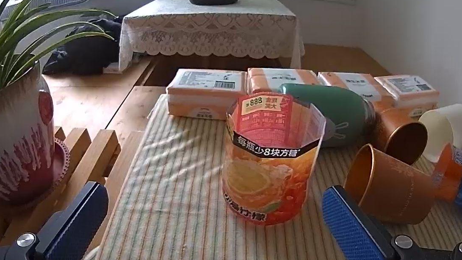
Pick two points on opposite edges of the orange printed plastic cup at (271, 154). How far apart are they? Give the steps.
Real size ≈ 11.9 cm
Endpoints: (264, 225), (278, 93)
Apparent size = sqrt((278 - 264)^2 + (225 - 93)^2) = 133 px
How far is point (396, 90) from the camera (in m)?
0.354
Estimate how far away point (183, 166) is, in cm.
28.8
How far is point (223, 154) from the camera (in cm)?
30.4
